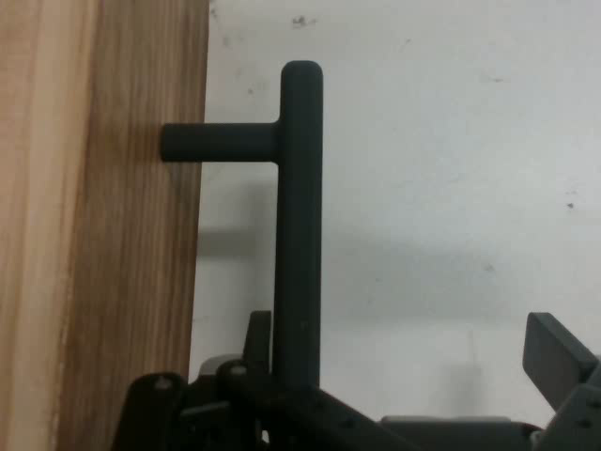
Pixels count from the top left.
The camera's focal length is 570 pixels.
> Can you see whether the point at x=538, y=319 or the point at x=464, y=134 is farther from the camera? Reply in plain English.
It would be the point at x=464, y=134.
> Camera-to-handle at x=298, y=215 range? (Unit: centimetres) Reply in plain English.
The depth is 15.8 cm.
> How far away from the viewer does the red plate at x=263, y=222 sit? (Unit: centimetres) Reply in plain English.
I can't tell, because I don't see any red plate.
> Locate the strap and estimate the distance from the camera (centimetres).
I can't tell, because I don't see any strap.
> What's the camera's distance to the point at x=213, y=296? (Unit: centimetres) Reply in plain English.
It's 25.2 cm away.
